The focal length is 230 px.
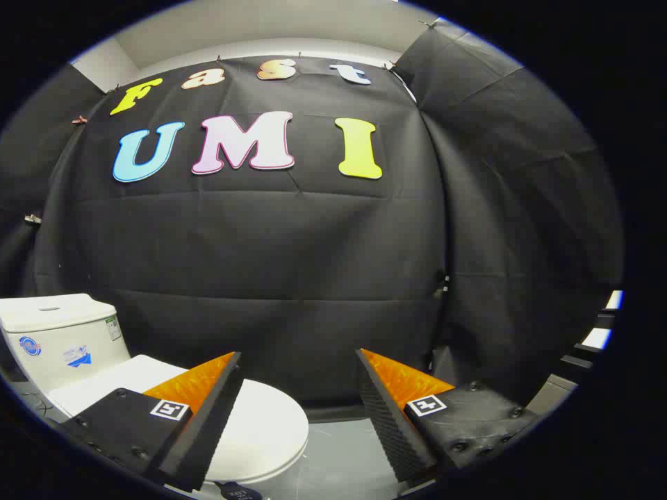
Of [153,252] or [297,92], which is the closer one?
[153,252]

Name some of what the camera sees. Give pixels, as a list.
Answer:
- toilet lid (265, 424)

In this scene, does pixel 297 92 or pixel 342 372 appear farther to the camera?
pixel 297 92

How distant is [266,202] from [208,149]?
0.34 meters

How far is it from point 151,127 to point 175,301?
86.9cm

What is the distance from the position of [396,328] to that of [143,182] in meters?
1.12

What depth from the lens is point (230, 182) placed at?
0.67 m

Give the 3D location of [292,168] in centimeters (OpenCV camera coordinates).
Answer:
(-13.3, -32.2, 72.6)

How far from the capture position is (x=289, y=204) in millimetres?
712

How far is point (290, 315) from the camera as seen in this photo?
2.213 ft

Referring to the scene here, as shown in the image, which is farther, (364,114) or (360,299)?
(364,114)

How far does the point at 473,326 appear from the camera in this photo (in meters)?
0.66

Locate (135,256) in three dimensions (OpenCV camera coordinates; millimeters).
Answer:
(-663, 17, 559)

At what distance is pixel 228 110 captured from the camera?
695 millimetres

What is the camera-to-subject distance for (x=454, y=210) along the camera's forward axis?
0.79m

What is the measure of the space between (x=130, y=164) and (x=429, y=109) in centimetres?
134.7

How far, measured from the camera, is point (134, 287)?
0.54 meters

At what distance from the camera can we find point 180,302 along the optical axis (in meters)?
0.59
